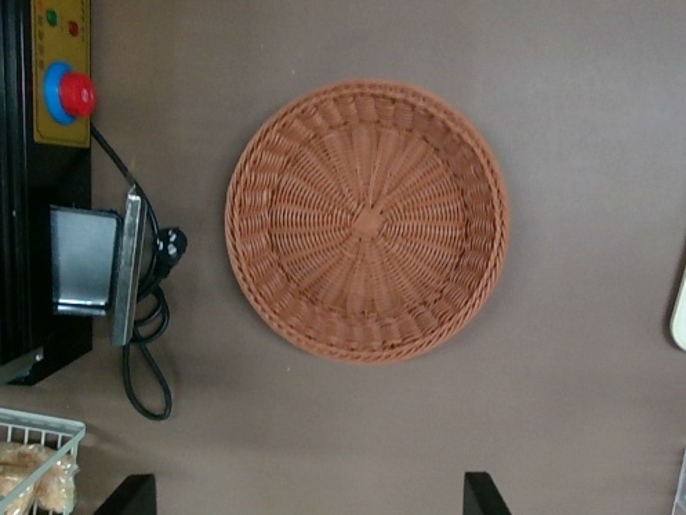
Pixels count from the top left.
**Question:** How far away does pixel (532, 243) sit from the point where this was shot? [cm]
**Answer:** 59.3 cm.

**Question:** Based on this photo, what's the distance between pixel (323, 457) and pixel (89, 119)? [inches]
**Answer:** Just about 18.0 in.

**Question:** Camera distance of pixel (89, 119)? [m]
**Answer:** Maybe 0.575 m.

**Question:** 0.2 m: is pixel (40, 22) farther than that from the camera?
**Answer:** Yes.

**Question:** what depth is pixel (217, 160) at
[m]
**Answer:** Its depth is about 0.597 m.

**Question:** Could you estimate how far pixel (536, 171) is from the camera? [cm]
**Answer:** Roughly 58.1 cm.

